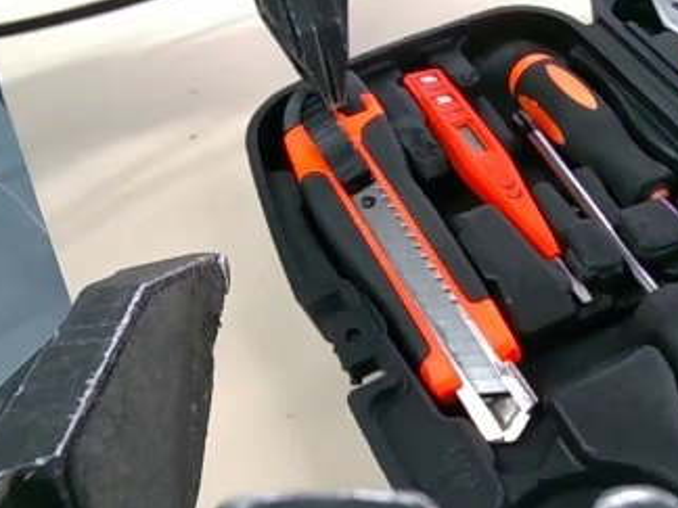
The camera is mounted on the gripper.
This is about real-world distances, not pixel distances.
spatial distance the point at [51, 368] to the point at [47, 72]	368 millimetres
the point at [51, 368] vs the point at [47, 72] nearer	the point at [51, 368]
the point at [88, 128] distance from viewpoint	372 millimetres
depth of the point at [557, 84]	297 millimetres
direct distance the point at [511, 310]–the point at [88, 128]	215 millimetres
